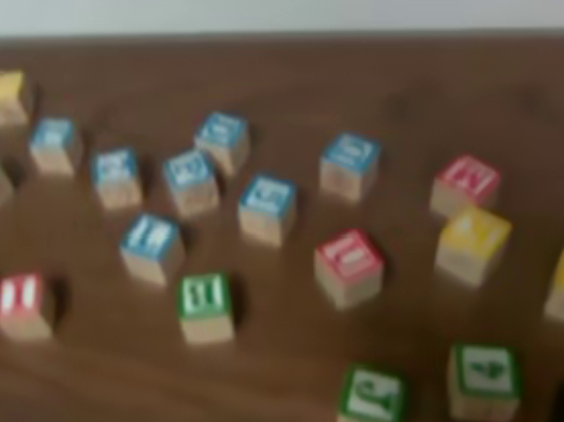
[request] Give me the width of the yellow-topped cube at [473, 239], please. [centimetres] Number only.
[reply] 3.4
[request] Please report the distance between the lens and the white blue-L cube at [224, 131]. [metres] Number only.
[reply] 0.481
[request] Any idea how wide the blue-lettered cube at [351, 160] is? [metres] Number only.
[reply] 0.039
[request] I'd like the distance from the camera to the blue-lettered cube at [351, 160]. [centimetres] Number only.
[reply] 44.3
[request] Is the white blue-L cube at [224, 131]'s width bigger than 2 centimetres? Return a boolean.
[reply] true
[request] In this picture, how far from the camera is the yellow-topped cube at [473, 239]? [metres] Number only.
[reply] 0.390
